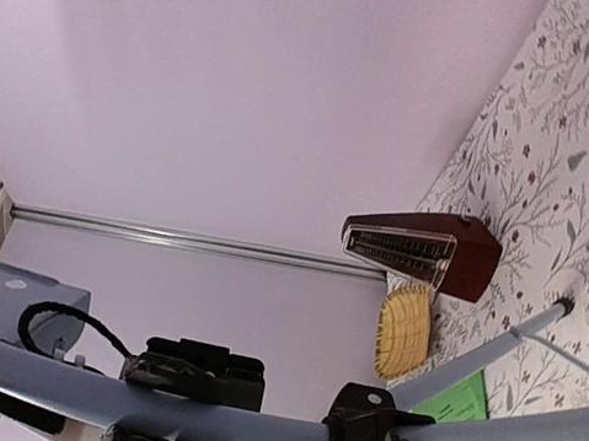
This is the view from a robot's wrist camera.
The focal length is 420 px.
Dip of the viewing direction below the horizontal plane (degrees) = 6
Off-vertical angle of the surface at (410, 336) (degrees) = 83
